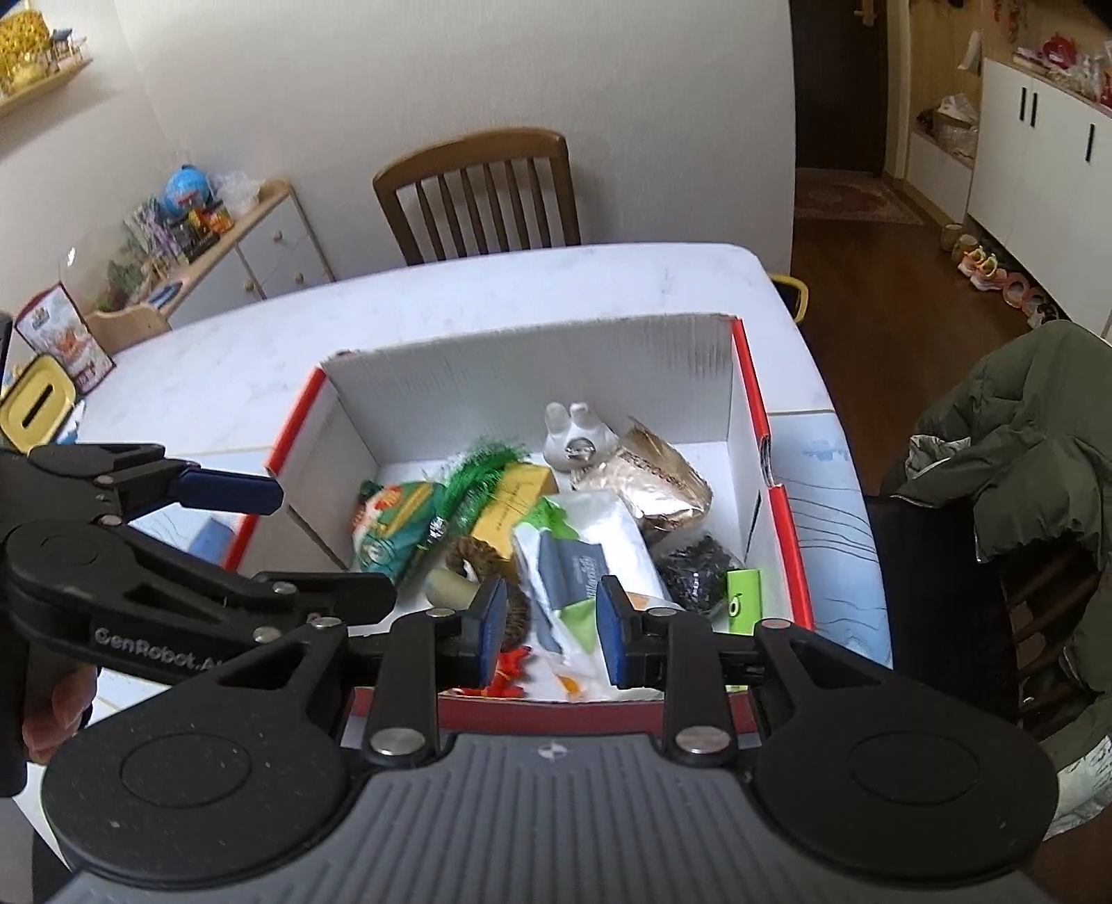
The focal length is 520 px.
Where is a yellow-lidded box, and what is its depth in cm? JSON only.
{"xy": [522, 485], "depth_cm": 32.5}
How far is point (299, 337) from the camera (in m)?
0.582
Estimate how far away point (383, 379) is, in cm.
33.9
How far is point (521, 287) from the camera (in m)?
0.540
